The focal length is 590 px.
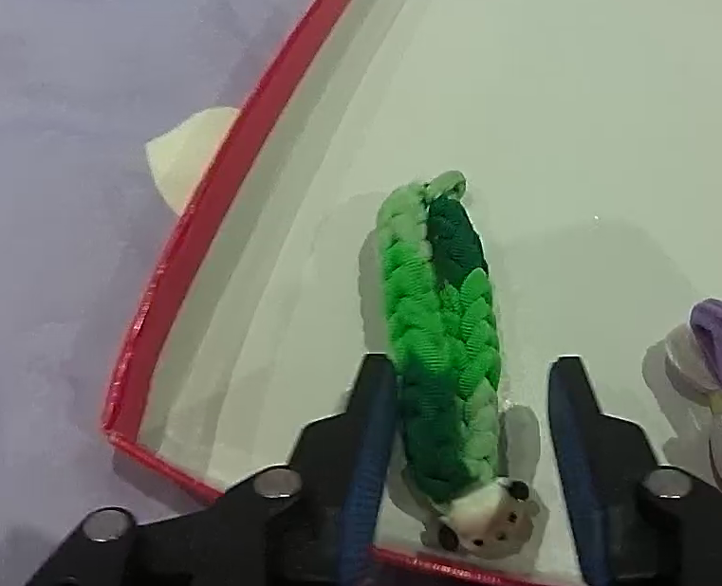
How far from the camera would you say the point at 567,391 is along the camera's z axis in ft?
0.340

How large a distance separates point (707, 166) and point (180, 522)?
18.9cm

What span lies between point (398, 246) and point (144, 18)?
0.125 m

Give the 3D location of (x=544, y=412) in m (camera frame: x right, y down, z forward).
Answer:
(0.045, 0.031, 0.139)

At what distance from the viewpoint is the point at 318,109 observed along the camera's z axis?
0.169 meters

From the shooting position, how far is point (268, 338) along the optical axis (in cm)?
14.4

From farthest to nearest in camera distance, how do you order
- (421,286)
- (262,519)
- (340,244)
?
1. (340,244)
2. (421,286)
3. (262,519)

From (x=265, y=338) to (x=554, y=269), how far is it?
0.080 m

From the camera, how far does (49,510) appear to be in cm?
11.8

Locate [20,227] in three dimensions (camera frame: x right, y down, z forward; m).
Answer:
(-0.100, -0.016, 0.148)

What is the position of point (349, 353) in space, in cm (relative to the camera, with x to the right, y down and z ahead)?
(-0.3, 1.5, 14.3)

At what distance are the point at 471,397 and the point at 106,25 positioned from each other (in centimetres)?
16.9

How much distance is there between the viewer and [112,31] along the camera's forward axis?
0.175 meters

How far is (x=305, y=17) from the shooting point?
0.511 feet

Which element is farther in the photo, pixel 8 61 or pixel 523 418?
pixel 8 61

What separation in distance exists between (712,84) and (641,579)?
0.661ft

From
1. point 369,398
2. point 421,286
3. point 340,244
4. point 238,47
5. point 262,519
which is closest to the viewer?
point 262,519

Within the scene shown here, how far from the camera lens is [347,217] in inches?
6.19

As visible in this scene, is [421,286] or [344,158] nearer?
[421,286]

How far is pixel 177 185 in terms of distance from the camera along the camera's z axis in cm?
15.6

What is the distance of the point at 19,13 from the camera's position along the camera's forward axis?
0.175 metres

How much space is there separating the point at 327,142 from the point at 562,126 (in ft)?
0.249

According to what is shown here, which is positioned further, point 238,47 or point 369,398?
point 238,47
